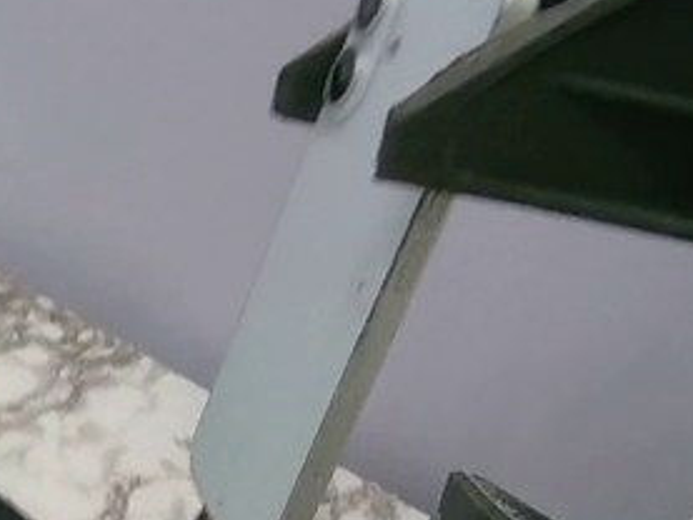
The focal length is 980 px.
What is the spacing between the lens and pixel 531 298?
76.8cm

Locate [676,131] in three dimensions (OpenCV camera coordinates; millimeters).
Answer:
(62, -24, 203)

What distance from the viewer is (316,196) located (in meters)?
0.251

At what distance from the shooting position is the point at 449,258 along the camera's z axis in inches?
30.42

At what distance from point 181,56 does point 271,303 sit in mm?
545

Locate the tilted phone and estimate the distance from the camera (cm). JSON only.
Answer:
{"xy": [351, 263], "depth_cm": 22.2}

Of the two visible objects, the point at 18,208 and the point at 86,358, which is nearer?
the point at 86,358

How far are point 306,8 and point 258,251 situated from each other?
0.188 metres

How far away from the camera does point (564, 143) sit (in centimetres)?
19.7

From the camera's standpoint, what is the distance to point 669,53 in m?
0.199

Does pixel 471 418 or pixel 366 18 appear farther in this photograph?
pixel 471 418

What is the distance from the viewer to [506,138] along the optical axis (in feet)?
0.636

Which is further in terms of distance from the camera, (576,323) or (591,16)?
(576,323)

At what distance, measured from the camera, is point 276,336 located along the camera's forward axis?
248 mm

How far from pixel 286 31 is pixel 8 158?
0.265 meters

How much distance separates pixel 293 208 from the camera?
0.860 feet

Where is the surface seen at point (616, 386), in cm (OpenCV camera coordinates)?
(20.3, 9.8, 77.6)

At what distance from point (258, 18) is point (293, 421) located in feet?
1.859
